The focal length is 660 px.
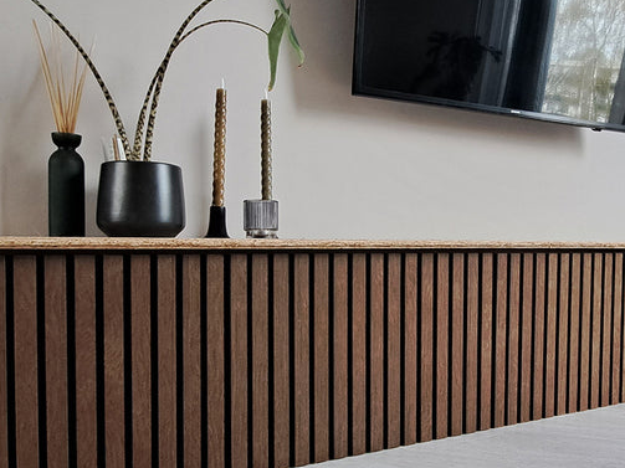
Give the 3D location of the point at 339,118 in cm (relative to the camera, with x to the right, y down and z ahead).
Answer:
(8, -32, 186)

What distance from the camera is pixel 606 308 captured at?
1.78 m

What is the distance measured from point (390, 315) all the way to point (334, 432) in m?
0.28

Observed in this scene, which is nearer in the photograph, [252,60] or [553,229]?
[252,60]

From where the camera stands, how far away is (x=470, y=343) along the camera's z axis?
1.56 m

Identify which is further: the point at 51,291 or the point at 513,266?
the point at 513,266

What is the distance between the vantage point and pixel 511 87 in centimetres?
199

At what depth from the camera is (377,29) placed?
70.0 inches

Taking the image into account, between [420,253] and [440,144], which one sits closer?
[420,253]

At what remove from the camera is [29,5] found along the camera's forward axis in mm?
1537

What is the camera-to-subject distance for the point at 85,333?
1176mm

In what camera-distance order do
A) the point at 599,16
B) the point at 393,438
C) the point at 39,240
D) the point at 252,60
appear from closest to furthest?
the point at 39,240
the point at 393,438
the point at 252,60
the point at 599,16

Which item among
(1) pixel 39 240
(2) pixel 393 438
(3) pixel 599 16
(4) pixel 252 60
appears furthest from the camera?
(3) pixel 599 16

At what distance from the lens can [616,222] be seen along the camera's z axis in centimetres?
230

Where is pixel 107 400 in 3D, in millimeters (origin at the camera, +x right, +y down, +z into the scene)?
(-345, 288, 1188)

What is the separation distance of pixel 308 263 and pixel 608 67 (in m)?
1.44

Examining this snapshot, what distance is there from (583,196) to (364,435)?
1.31 metres

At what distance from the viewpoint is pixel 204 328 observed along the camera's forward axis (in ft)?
4.16

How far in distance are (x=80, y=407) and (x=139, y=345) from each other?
137 mm

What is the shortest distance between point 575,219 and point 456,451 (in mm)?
1154

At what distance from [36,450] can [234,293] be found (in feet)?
1.35

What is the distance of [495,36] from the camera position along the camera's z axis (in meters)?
1.94

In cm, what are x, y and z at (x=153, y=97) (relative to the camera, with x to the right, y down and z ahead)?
(-33, -29, 152)
